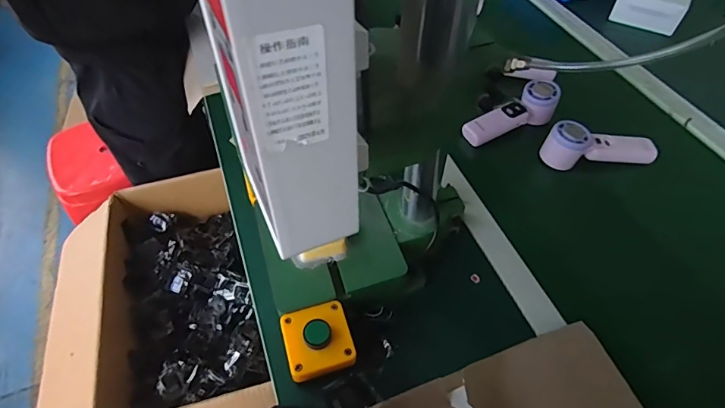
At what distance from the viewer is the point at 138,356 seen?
2.402ft

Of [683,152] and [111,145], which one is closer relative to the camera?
[683,152]

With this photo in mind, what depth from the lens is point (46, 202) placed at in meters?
1.516

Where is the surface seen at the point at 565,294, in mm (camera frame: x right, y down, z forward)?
(402, 179, 837)

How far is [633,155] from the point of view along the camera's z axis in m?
0.637

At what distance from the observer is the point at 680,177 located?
2.327ft

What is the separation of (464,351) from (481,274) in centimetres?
10.3

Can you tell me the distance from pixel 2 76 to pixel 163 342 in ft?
6.127

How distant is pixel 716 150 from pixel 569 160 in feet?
0.838

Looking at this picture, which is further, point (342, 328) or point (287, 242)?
point (342, 328)

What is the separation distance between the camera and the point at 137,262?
0.831 meters

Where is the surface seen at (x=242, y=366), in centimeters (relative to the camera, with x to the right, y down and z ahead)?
(-20.8, 28.2, 73.2)

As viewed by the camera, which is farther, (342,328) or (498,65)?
(342,328)

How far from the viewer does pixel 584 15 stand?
921 millimetres

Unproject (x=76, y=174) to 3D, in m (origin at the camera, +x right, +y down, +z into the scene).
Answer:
(-0.714, -0.073, 1.054)

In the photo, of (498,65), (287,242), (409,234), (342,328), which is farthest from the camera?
(409,234)

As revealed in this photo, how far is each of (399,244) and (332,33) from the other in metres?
0.373

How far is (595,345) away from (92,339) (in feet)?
2.353

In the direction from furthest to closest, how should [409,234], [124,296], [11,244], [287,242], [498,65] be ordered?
[11,244]
[124,296]
[409,234]
[498,65]
[287,242]

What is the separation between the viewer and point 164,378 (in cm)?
70.9

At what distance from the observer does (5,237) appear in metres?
1.439

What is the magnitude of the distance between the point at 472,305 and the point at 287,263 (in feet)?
0.747

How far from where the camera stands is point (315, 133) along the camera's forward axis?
180 mm
